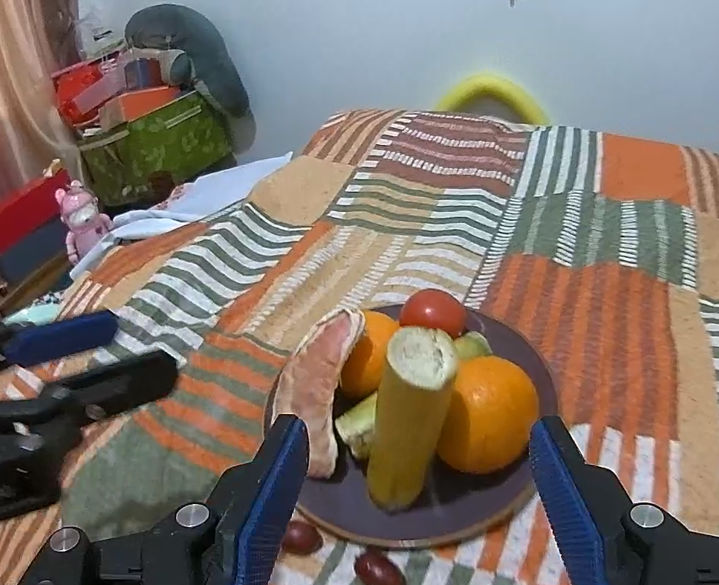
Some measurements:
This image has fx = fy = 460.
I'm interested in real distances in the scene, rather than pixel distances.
dist the spot at 235,96 to the spot at 577,168 - 137.3 cm
direct distance the spot at 117,158–the spot at 641,52 - 169.2 cm
the spot at 65,212 camera depth - 89.1 cm
